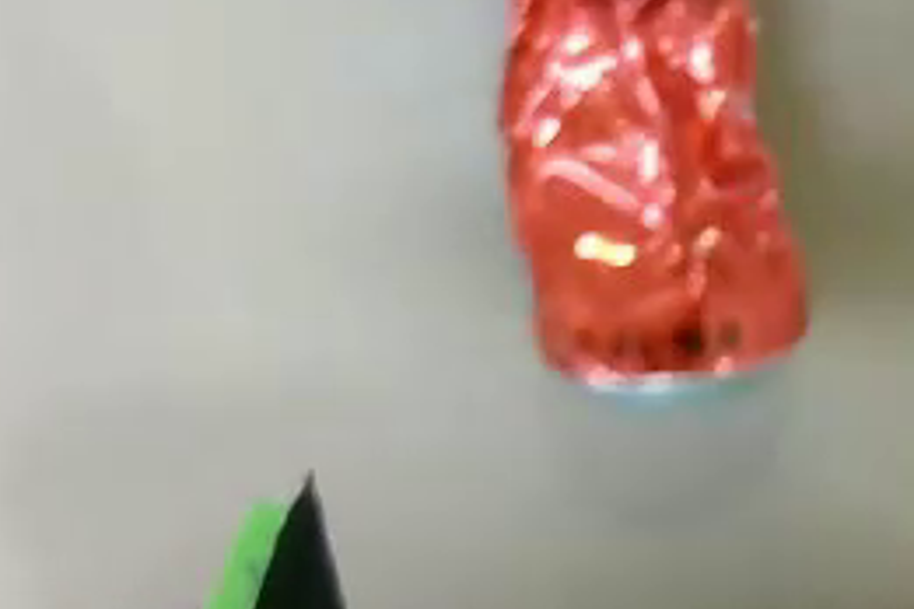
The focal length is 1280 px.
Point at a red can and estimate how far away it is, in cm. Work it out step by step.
Pixel: (625, 78)
Endpoints: (508, 44), (751, 11)
Span in the image = √((751 − 508)² + (44 − 11)²) = 245 px
True span ≈ 4.2 cm
Distance = focal length × true span ÷ span in the image = 1280 × 4.2 ÷ 245 = 21.9 cm
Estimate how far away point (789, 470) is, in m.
0.272
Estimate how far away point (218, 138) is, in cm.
27.3
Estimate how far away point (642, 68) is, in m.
0.214
